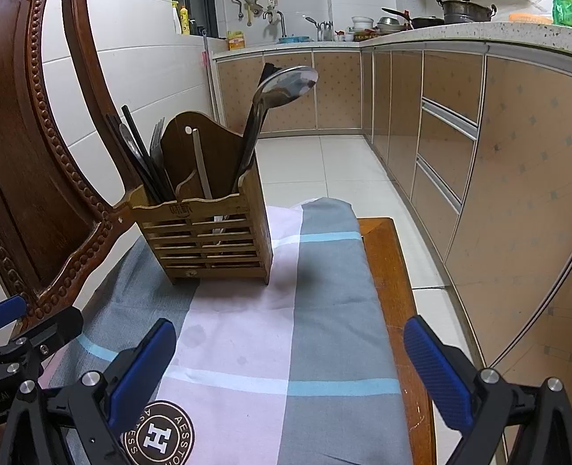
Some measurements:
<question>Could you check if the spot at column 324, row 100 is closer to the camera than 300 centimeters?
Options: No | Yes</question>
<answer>Yes</answer>
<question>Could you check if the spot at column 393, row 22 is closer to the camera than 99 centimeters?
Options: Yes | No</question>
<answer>No</answer>
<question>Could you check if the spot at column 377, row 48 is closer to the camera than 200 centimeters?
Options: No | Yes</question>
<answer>Yes</answer>
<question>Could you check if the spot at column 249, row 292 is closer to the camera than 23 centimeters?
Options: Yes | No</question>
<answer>No</answer>
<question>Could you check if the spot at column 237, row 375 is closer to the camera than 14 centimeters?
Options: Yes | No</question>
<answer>No</answer>
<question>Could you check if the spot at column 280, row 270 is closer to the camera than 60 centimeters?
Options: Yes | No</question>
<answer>Yes</answer>
